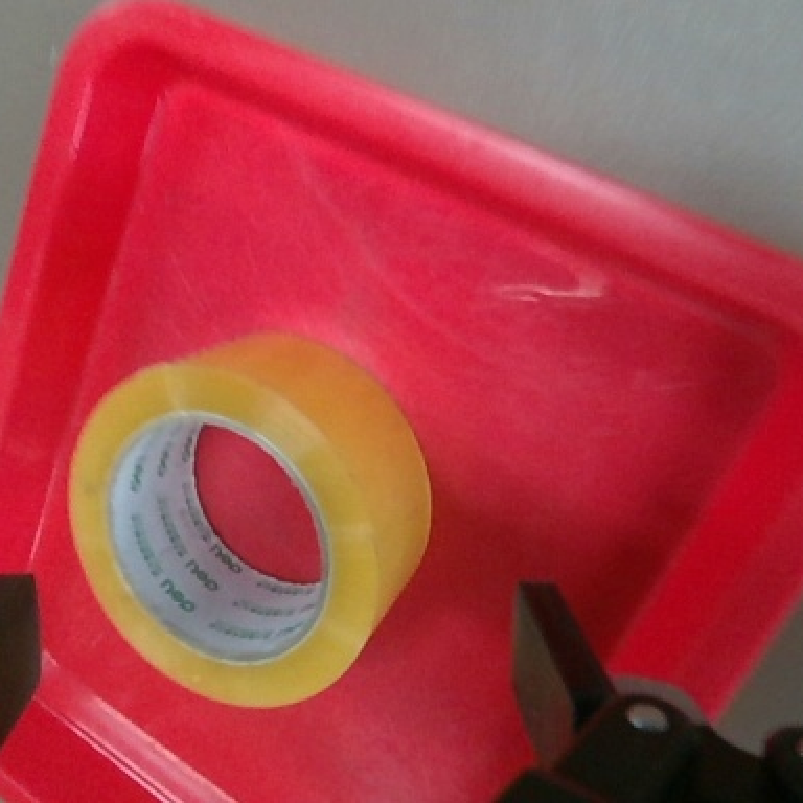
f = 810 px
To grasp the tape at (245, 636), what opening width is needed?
Looks like 11.9 cm.

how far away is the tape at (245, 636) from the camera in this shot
Somewhere near 26.6 cm.

